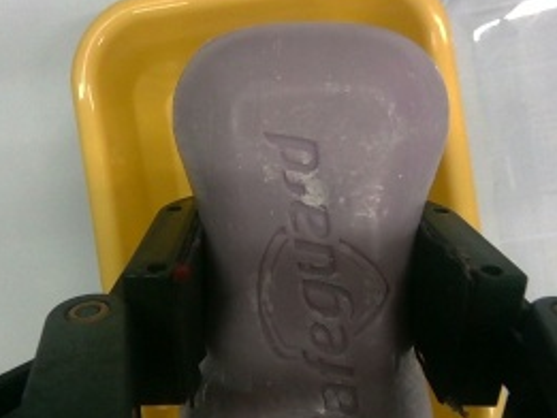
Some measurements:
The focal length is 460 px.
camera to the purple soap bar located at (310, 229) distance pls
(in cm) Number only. 7.1
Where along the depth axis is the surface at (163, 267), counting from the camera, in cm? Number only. 7.0
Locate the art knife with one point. no art knife in this image
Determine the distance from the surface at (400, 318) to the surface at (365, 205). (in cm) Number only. 2.1
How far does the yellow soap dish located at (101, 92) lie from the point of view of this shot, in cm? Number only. 11.2
